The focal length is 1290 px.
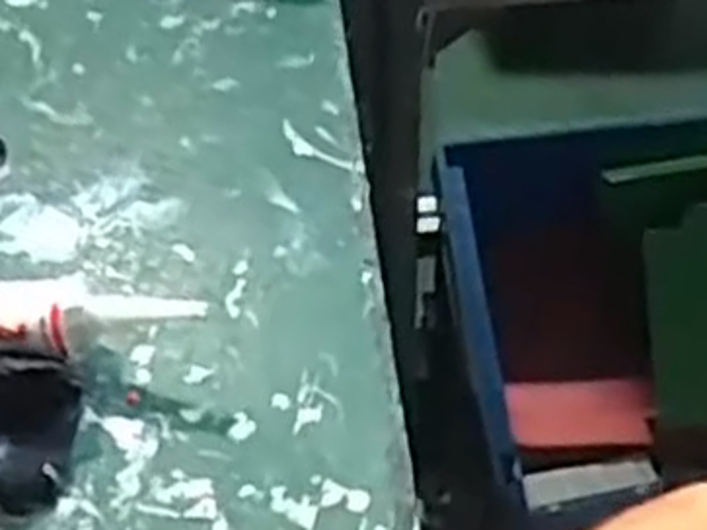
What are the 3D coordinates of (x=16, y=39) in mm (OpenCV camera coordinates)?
(-123, -82, 475)

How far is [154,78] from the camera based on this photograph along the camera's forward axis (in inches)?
18.22

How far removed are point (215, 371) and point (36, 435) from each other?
0.175ft

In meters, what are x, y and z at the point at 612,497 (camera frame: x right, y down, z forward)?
(0.197, 0.176, 0.988)

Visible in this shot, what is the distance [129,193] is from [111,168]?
1.3cm

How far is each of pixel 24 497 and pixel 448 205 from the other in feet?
2.39

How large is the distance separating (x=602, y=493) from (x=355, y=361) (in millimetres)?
634

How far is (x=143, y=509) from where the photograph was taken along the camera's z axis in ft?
1.21

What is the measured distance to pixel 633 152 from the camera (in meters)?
1.07

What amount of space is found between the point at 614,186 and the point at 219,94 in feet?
2.11

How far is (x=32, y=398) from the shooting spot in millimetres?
380

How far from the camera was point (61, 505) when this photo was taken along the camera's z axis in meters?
0.37

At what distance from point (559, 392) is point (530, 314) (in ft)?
0.21

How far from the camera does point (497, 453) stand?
2.961 ft

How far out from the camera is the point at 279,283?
0.41m

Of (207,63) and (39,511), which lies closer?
(39,511)

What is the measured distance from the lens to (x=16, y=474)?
366 millimetres

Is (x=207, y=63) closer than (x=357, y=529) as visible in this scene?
No

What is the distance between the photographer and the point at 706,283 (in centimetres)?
103.0

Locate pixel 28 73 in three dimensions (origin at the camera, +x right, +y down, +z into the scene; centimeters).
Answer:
(-11.6, -6.9, 46.6)
